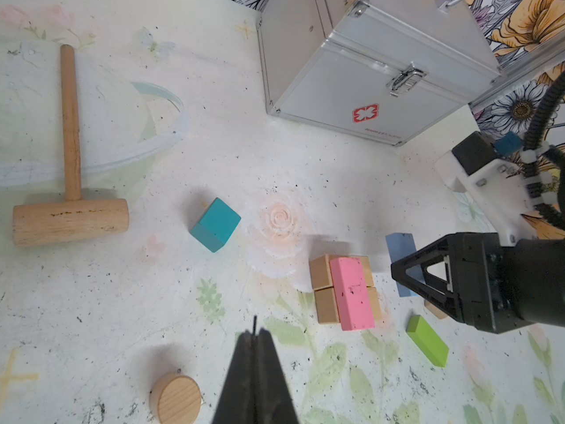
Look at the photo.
Q: Report the depth value at the teal wooden cube at pixel (215, 224).
A: 256 mm
Q: Estimate the distance that separates the pink painted wooden brick at pixel (352, 292) and the surface at (335, 143).
A: 209 mm
Q: Which one's nearer, the short tan wooden cylinder at pixel (176, 402) or the pink painted wooden brick at pixel (352, 292)?
A: the short tan wooden cylinder
Q: Any idea how far the teal wooden cube at pixel (215, 224) is from the surface at (17, 167)?
A: 160 mm
Q: how far past the surface at (17, 167) is the surface at (442, 328), depth-wise
A: 197 mm
